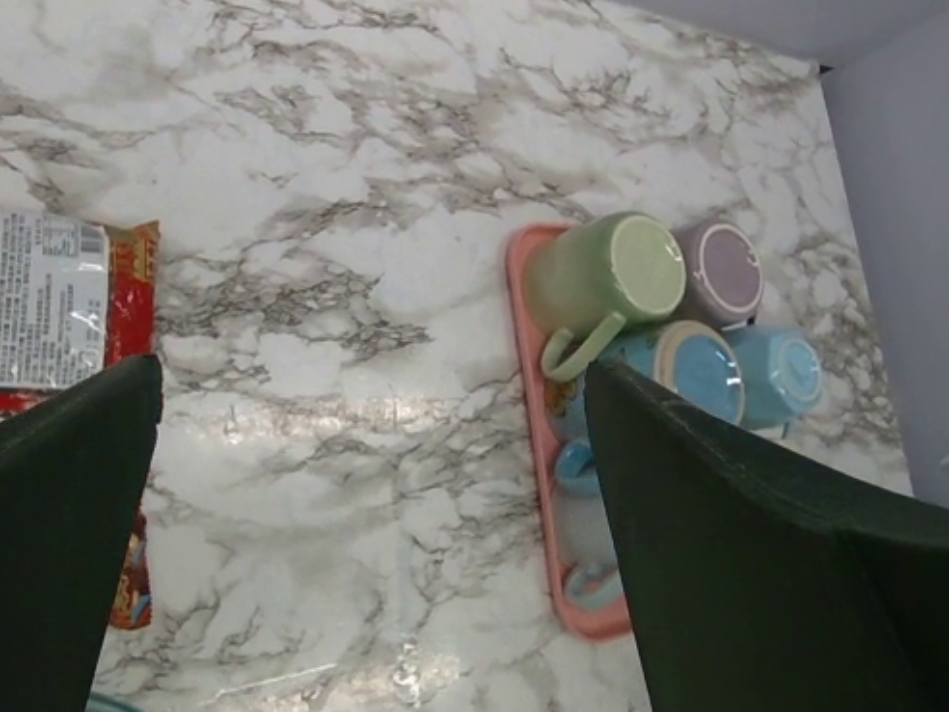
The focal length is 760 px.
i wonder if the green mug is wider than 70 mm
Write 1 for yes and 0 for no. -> 1
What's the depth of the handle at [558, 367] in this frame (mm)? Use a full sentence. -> Along the camera's viewing axis, the handle at [558, 367] is 534 mm out.
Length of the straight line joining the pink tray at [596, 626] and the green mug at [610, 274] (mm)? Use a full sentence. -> The real-world distance between the pink tray at [596, 626] and the green mug at [610, 274] is approximately 252 mm.
